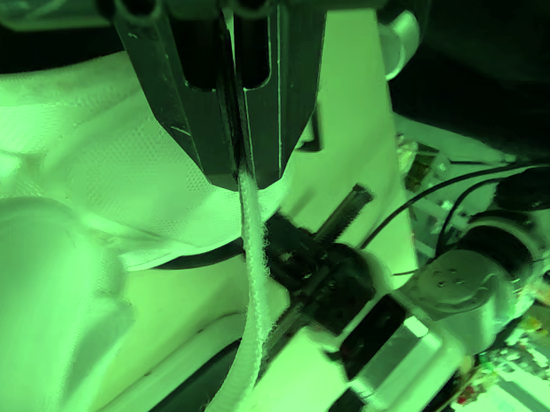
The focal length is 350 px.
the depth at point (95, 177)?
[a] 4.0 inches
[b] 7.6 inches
a

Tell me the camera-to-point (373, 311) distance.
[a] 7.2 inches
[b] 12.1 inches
a

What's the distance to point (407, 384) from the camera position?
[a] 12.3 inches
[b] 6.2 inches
b

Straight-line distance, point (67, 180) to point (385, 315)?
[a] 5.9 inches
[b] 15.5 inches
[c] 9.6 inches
a

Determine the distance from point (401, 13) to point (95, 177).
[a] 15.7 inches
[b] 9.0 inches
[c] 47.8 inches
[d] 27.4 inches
a

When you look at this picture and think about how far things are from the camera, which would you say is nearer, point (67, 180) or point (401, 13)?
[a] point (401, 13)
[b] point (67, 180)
b

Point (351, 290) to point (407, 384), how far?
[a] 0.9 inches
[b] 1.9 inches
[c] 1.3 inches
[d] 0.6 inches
b

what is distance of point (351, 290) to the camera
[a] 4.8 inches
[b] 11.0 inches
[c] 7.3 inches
c

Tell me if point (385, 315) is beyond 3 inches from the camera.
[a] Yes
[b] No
a

